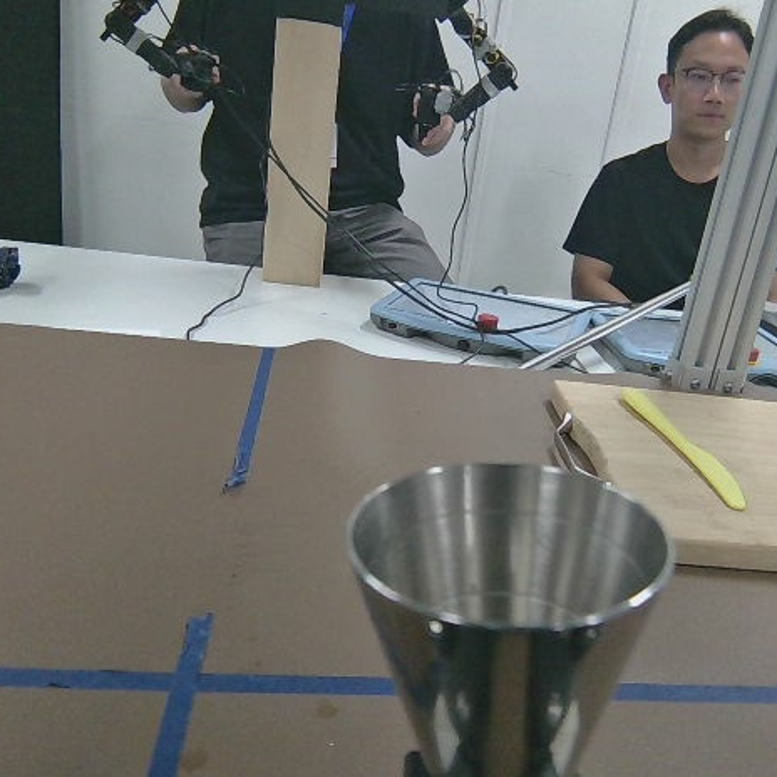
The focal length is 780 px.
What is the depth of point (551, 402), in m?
0.647
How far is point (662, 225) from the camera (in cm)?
178.4
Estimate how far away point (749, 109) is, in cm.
62.1
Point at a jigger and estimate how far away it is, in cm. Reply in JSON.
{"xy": [509, 576], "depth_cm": 16.2}
